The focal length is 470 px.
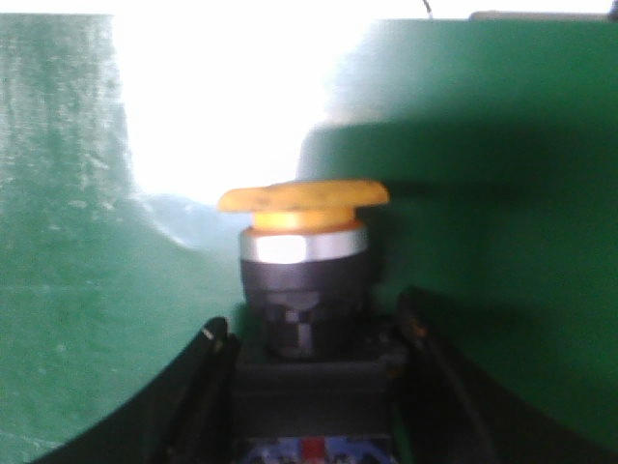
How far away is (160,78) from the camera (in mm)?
123

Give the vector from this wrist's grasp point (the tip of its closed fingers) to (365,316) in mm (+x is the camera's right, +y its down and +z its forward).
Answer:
(12, -7, 5)

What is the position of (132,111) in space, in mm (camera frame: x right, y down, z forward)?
(-45, -28, 124)

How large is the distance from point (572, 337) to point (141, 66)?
0.127 metres

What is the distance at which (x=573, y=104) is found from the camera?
0.112 m

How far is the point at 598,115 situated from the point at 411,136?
42 mm

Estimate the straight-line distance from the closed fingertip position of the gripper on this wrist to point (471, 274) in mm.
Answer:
42

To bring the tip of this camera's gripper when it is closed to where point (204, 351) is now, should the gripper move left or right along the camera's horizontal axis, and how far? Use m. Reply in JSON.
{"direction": "left", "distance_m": 0.023}

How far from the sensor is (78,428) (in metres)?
0.132

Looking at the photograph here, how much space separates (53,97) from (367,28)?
0.083 m

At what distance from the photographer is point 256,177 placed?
0.121 meters

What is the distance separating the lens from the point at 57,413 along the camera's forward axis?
0.434ft

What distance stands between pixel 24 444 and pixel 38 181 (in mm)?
74

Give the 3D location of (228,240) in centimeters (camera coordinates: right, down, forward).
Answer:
(-2.0, 0.5, 12.3)

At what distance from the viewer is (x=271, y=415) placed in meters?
0.092

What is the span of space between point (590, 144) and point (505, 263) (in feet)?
0.110

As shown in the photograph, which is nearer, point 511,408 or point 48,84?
point 511,408

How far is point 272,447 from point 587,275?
0.274ft

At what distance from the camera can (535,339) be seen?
118 mm

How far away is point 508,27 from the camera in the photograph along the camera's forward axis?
0.113 m

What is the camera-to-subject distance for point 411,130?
0.382 ft

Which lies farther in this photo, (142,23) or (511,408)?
(142,23)

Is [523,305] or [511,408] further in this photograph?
[523,305]

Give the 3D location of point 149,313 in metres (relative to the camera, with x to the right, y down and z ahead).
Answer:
(-0.042, 0.025, 0.127)
